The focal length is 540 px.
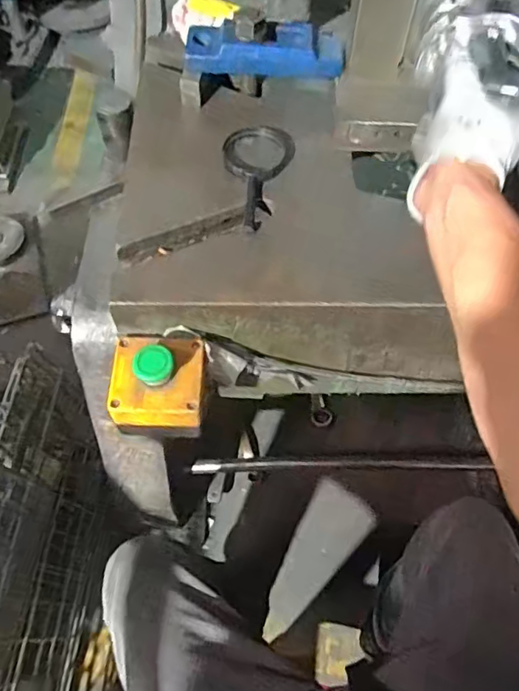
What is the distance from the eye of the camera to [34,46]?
1.671 metres

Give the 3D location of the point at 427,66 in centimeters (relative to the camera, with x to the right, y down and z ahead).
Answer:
(13.9, -23.0, 44.3)

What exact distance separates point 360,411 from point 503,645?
0.681 metres

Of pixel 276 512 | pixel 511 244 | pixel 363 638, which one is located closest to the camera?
pixel 511 244

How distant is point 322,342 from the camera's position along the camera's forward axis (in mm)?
515

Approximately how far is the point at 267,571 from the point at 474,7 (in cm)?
97.2

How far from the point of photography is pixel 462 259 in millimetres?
340

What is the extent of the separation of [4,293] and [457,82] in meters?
1.231

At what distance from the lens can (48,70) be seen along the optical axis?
171.1 cm

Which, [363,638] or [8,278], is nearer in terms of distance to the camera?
[363,638]

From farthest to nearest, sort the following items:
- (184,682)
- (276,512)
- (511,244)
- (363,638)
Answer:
(276,512) → (363,638) → (184,682) → (511,244)

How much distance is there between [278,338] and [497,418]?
23.7 centimetres

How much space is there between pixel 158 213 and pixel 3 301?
98.5cm

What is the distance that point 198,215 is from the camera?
50.3cm

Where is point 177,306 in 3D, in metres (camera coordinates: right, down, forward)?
(-0.072, -0.034, 0.468)

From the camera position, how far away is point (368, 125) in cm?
52.6

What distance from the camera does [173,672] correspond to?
1.717 ft

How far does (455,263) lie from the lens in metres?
0.344

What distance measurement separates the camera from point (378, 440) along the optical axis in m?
1.154

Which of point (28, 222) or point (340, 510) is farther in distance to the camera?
point (28, 222)

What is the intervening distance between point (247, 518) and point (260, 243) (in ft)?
2.554

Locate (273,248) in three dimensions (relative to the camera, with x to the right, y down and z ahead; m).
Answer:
(0.013, -0.086, 0.478)

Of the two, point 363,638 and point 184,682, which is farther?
point 363,638
